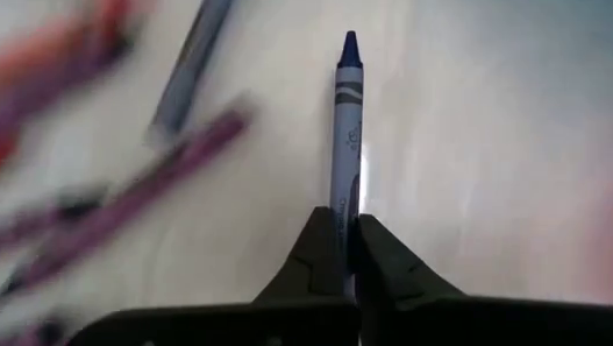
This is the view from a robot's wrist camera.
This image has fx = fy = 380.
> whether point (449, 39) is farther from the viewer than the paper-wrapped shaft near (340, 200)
Yep.
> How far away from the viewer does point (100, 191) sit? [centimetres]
11.9 cm.
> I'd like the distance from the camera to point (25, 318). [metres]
0.113 m.
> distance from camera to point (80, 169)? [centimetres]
12.0 cm.
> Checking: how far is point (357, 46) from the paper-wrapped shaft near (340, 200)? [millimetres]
55 mm.
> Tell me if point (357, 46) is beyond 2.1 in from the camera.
Yep.
